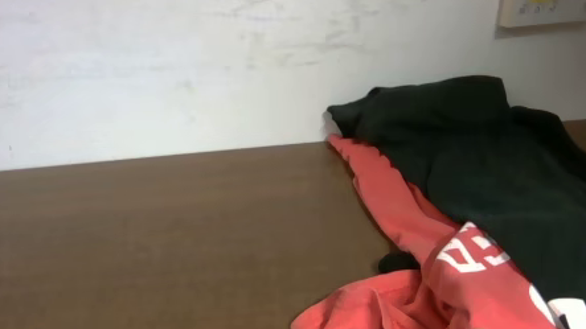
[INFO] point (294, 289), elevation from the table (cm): 0.0
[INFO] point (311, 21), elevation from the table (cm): 16.6
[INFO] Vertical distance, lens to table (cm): 24.5
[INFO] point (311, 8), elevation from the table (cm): 18.1
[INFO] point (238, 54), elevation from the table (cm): 13.3
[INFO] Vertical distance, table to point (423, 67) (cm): 9.5
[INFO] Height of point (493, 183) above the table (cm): 2.6
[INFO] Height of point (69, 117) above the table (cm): 6.9
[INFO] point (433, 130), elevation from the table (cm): 3.9
